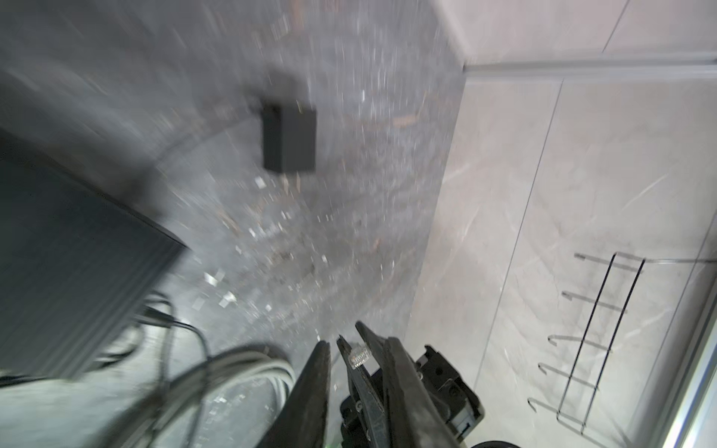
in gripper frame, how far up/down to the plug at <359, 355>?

0.066m down.

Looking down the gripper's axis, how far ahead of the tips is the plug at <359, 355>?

Approx. 0.047m.

